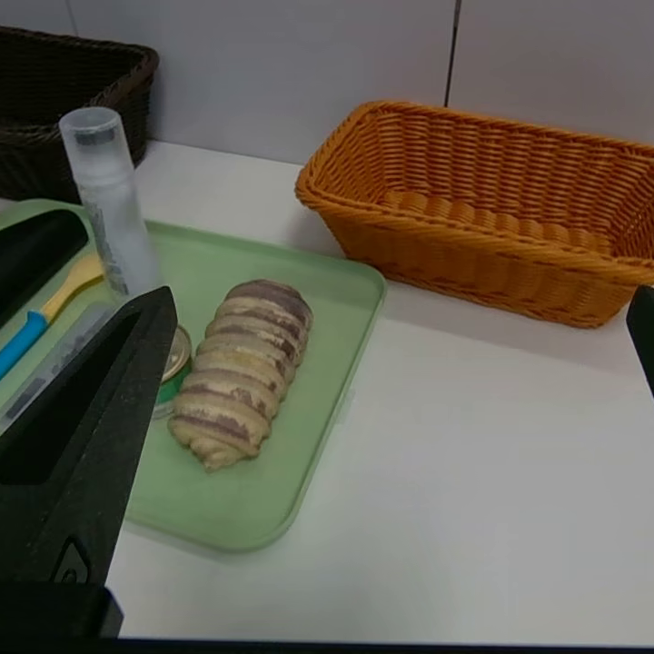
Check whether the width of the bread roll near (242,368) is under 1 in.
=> Nope
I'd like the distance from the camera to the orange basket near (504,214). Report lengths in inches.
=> 22.7 in
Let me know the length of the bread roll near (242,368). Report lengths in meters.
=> 0.136 m
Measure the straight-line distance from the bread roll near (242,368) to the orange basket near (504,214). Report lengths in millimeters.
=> 327 mm
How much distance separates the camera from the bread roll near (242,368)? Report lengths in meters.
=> 0.375 m
